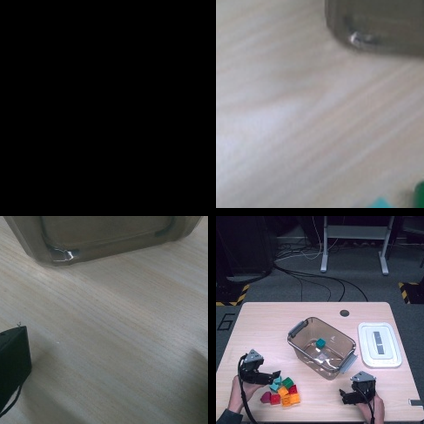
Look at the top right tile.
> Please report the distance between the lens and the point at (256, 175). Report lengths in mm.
179 mm.
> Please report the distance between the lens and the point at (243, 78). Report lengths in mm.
213 mm.
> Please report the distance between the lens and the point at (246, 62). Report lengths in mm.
220 mm.
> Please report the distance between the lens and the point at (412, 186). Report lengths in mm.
183 mm.
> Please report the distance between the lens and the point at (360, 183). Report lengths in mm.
181 mm.
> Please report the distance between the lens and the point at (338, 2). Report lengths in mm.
212 mm.
